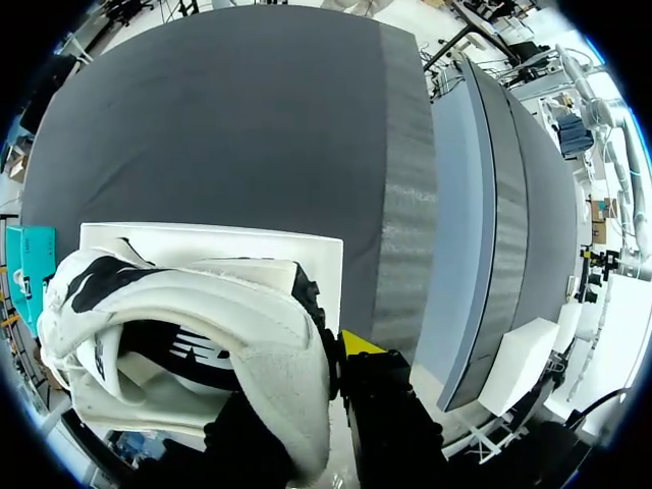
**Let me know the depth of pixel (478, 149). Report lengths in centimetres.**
49.3 centimetres

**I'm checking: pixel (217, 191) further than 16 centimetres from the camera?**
yes

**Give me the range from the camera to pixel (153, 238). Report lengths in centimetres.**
18.3 centimetres

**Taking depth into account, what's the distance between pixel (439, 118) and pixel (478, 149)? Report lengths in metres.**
0.271 metres

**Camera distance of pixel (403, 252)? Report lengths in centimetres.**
39.3 centimetres

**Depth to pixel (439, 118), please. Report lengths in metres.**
0.660 metres

